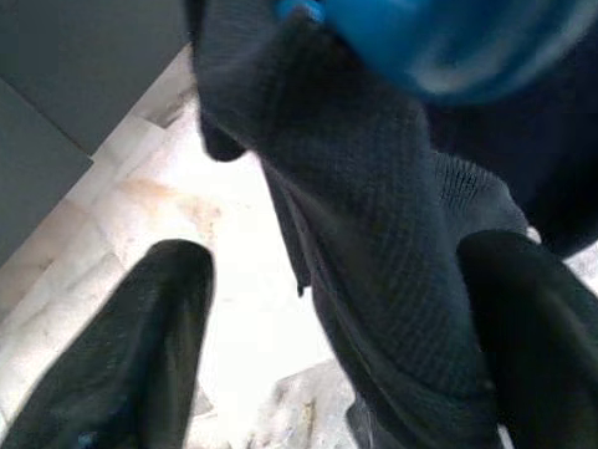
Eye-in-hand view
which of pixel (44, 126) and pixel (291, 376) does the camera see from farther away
pixel (291, 376)
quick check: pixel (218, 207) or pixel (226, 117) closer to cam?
pixel (226, 117)
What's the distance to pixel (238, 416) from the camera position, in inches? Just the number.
30.9
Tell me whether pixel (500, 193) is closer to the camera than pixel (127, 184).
Yes.
